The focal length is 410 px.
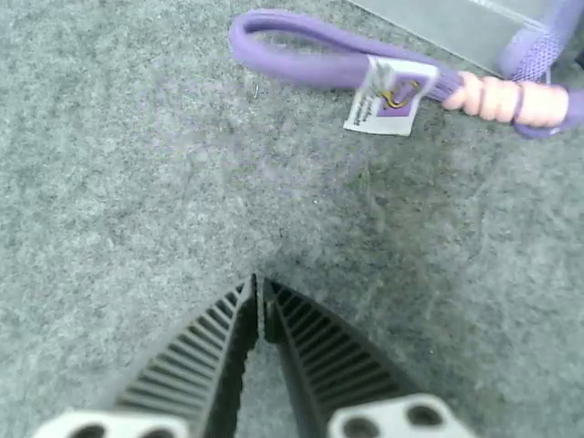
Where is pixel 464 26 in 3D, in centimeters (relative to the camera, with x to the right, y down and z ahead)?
(7.8, -8.6, 18.4)

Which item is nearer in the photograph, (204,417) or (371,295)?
(204,417)

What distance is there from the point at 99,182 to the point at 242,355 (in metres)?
0.099

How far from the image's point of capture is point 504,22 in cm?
18.5

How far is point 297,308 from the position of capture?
114mm

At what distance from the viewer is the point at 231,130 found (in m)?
0.172

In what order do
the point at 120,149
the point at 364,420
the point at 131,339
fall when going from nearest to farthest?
1. the point at 364,420
2. the point at 131,339
3. the point at 120,149

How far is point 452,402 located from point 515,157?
3.87 inches

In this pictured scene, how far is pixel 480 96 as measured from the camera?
16.5 cm

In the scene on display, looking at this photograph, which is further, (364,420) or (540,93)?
(540,93)

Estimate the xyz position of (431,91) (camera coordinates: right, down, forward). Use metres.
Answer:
(0.058, -0.053, 0.170)

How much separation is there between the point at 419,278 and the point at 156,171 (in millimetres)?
111

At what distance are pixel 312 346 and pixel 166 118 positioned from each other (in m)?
0.120

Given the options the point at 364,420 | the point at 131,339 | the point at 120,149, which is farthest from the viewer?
the point at 120,149

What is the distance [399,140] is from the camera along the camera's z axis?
0.558 feet

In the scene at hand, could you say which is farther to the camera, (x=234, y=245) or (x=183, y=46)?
(x=183, y=46)

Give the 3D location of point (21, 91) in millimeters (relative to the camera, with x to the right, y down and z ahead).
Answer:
(-116, -55, 177)

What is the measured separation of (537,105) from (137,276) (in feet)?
0.546

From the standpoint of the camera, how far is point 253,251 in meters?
0.158

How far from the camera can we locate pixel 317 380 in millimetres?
85

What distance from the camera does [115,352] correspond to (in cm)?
14.8

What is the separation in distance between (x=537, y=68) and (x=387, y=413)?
6.48 inches

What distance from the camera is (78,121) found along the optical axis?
173mm
